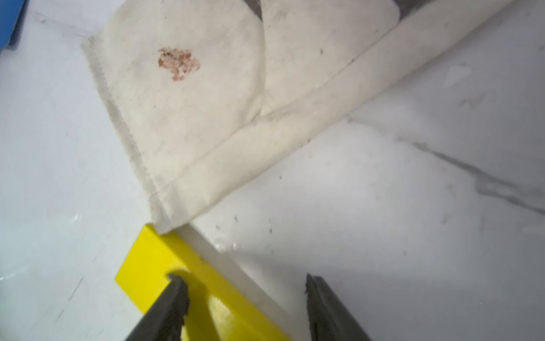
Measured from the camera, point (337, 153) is 11 centimeters away.
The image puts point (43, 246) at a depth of 13 centimeters.
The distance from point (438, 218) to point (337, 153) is 4 centimeters.
